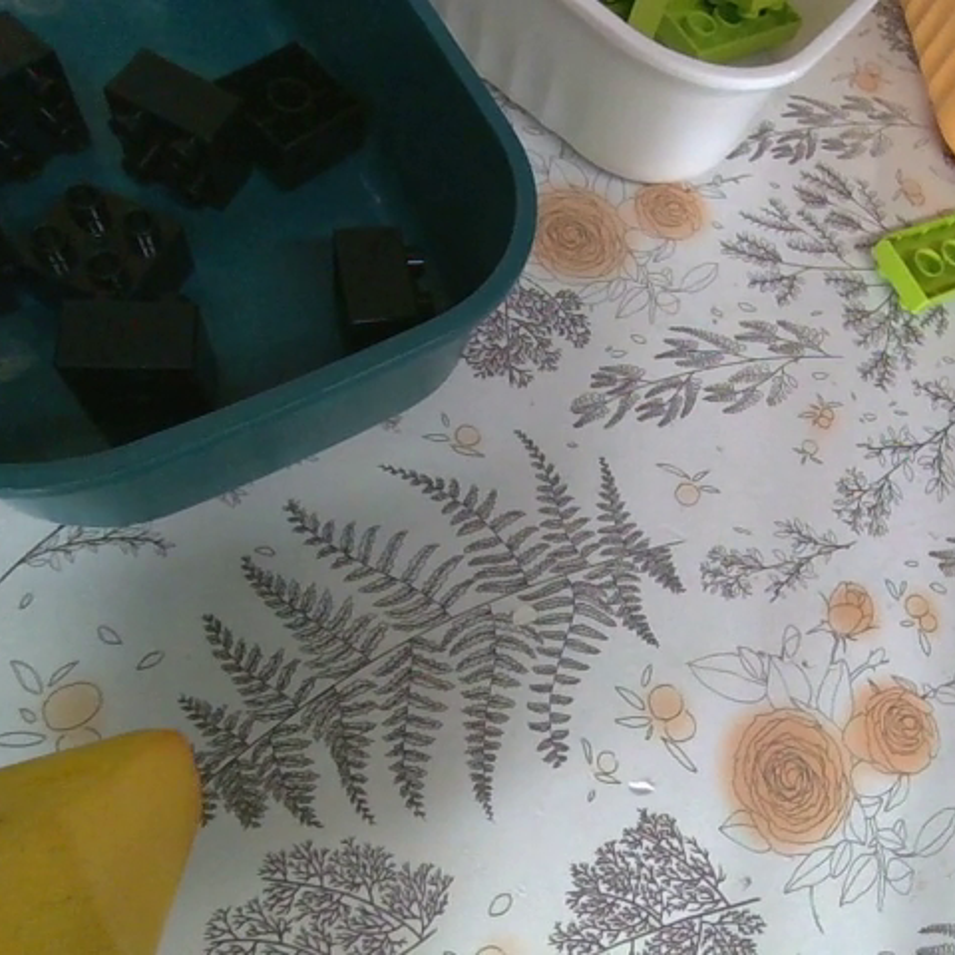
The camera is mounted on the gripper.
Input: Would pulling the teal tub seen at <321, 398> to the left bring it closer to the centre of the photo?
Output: no
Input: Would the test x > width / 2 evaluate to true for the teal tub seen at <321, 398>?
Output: no
